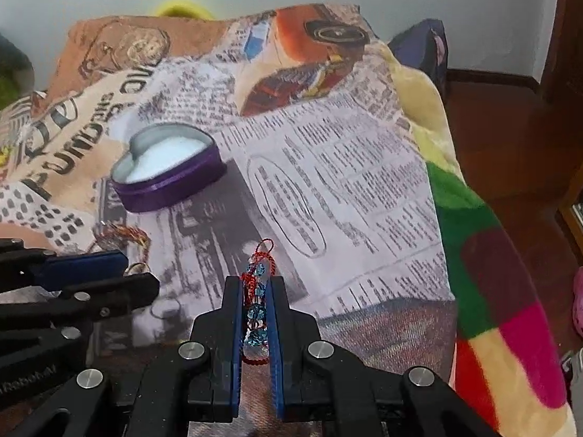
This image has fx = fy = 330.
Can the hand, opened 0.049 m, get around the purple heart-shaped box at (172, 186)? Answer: No.
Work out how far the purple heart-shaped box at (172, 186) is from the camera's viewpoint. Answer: About 26.9 cm.
